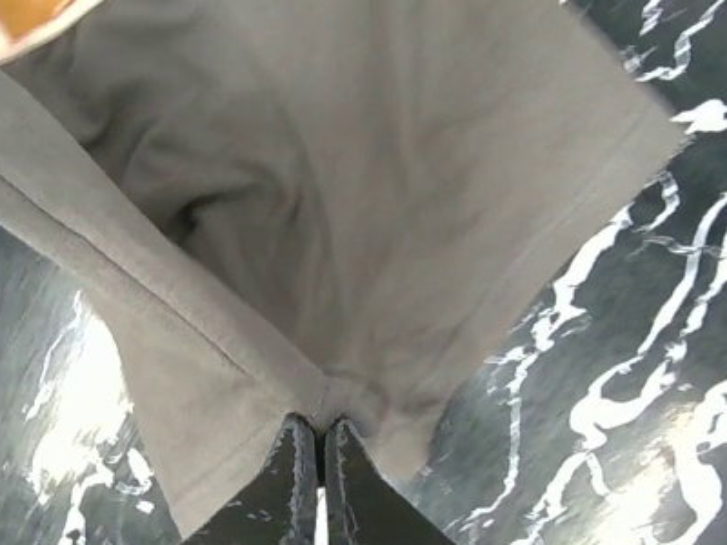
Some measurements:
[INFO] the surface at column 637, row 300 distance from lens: 25.9 centimetres
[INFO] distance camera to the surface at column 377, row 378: 26.1 centimetres
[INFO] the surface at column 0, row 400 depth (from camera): 27.2 centimetres
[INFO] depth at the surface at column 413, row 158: 26.0 centimetres
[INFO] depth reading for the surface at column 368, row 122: 26.0 centimetres
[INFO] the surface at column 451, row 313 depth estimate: 26.2 centimetres
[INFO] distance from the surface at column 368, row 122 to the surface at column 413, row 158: 2.1 centimetres
